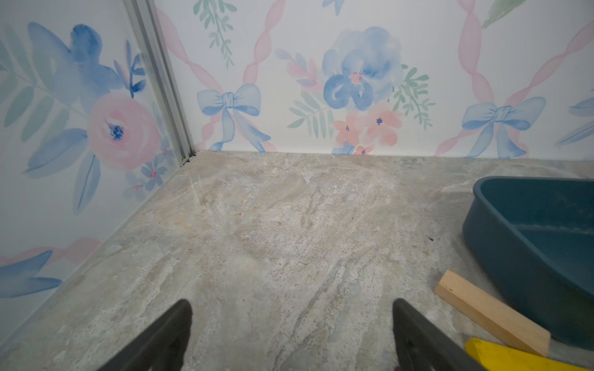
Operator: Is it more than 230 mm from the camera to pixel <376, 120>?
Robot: Yes.
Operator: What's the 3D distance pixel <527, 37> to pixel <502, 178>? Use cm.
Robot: 29.6 cm.
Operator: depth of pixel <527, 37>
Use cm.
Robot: 35.6 cm.
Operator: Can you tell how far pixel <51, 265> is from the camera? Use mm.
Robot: 262 mm.
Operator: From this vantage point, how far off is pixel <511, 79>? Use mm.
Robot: 388 mm.
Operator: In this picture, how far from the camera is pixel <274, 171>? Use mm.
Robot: 400 mm.
